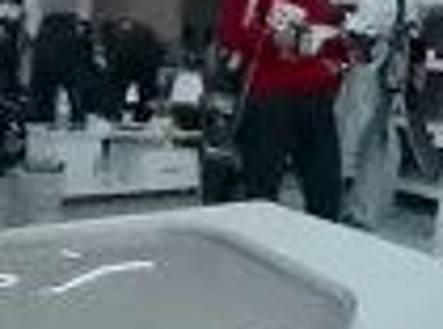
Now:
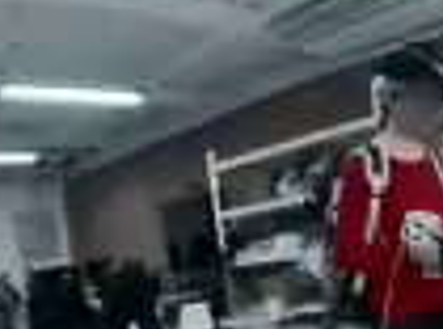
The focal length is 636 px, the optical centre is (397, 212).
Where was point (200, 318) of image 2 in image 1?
[192, 88]
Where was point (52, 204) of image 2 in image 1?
out of view
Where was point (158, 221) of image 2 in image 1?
out of view
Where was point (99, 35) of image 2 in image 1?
out of view
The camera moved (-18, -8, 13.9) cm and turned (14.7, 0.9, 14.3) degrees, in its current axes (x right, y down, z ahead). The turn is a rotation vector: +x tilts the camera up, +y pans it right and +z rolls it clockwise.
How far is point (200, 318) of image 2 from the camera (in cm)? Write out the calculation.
In image 1: (192, 88)
Lens distortion: too large to triangulate
Depth by eye ~ 378.8 cm
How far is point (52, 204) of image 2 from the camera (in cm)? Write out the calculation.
In image 1: out of view, so can't triangulate
Depth by eye ~ 555.3 cm
